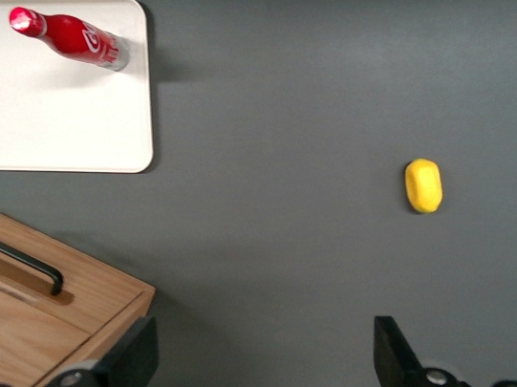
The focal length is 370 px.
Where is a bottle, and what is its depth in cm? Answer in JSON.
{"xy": [71, 36], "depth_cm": 44.4}
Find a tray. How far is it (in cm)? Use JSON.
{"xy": [53, 113], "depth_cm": 59.6}
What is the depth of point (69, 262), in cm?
59.3
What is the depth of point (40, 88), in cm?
59.0
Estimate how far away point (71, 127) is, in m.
0.598
